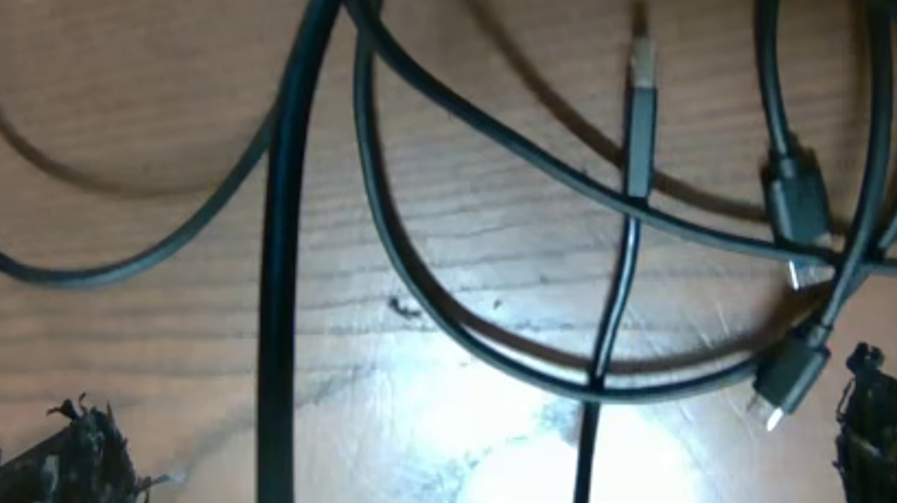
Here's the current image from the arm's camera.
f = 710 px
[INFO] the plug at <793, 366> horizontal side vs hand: right
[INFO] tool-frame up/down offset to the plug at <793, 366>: 4.4 cm down
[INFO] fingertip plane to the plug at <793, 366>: 7.7 cm
